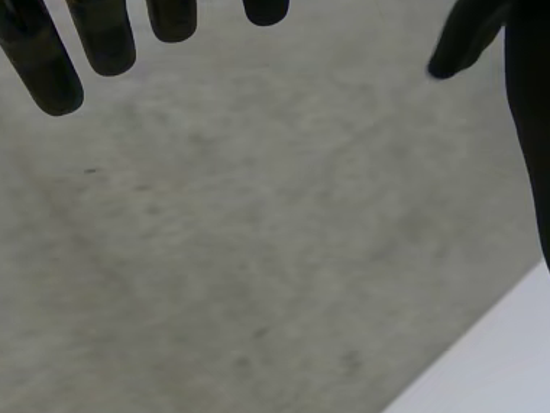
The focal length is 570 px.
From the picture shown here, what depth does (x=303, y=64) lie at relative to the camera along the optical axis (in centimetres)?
77.3

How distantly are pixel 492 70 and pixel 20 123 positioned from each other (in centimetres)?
68.8

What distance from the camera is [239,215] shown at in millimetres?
683

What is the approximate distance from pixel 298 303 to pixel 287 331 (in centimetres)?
3.6

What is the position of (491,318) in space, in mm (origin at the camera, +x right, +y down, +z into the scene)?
(290, 150, 750)

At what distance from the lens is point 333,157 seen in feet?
2.468

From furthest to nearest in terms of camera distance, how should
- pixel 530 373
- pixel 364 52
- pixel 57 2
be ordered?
pixel 364 52
pixel 57 2
pixel 530 373

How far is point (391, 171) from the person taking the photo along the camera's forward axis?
0.780 metres

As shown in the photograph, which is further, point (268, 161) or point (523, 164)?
point (523, 164)

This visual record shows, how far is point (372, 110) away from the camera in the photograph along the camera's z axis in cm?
79.6

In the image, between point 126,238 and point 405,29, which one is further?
point 405,29

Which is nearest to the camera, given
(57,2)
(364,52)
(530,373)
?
(530,373)

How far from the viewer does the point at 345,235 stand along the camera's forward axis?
2.388 feet

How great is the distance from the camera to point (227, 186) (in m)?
0.687

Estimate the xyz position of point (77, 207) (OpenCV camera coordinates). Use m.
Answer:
(-0.214, 0.002, 0.618)

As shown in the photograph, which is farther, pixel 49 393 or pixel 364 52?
pixel 364 52

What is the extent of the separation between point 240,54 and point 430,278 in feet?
1.269

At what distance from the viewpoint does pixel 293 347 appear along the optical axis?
0.664 metres

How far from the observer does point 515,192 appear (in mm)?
854

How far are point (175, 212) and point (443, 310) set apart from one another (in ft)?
1.239

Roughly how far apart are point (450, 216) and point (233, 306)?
34.4 centimetres

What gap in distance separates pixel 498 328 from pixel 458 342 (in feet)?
0.208

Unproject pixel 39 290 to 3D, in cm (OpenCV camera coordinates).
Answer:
(-24.2, 8.7, 58.2)
